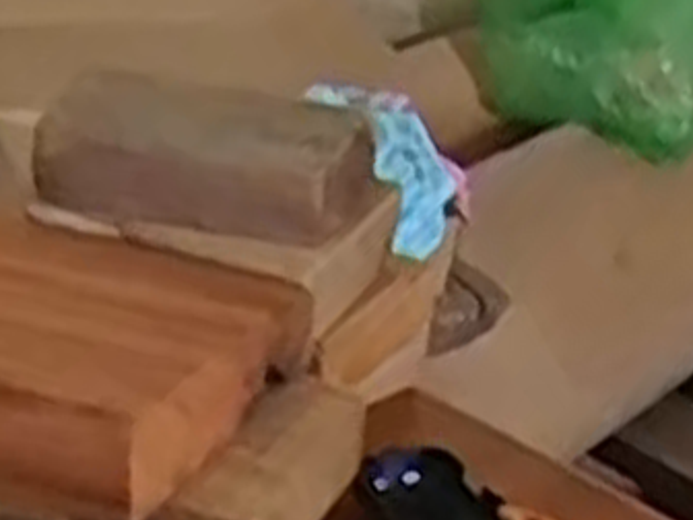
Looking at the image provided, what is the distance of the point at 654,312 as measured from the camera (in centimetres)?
147.0

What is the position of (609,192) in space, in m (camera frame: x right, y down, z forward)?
(0.243, -0.062, 1.509)

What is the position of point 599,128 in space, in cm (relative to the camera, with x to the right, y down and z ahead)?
(23.8, -12.4, 153.4)

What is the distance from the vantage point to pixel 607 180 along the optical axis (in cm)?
151.6

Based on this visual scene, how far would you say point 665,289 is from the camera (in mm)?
1473

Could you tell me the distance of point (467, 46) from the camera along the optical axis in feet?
5.302

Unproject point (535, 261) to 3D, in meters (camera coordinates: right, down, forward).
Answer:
(0.175, 0.001, 1.520)

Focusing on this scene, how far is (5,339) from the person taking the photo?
601 millimetres

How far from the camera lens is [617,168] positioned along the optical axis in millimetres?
1522

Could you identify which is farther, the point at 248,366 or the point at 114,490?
the point at 248,366

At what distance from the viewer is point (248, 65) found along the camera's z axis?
1360 mm

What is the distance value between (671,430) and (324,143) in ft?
2.580

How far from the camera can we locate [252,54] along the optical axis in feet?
4.460

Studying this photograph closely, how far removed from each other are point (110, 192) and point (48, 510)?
0.168 metres

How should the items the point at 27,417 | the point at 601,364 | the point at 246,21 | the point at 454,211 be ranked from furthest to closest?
the point at 601,364 → the point at 246,21 → the point at 454,211 → the point at 27,417

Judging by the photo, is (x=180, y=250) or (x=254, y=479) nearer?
(x=254, y=479)

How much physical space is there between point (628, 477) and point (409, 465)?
68.0cm

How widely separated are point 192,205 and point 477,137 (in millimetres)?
927

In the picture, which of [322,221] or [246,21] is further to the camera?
[246,21]

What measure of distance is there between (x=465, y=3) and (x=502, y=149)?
147mm

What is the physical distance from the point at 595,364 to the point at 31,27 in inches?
22.96

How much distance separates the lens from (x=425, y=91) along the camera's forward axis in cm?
163.6

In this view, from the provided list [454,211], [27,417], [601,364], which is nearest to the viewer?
[27,417]
